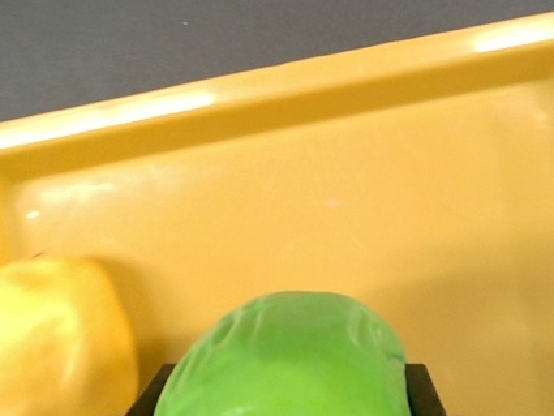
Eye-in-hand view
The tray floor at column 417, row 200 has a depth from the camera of 9.4 in.
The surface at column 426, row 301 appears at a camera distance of 9.4 in.
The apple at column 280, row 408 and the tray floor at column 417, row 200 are 5.9 in apart.
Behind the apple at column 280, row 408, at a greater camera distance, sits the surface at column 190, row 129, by 4.8 in.
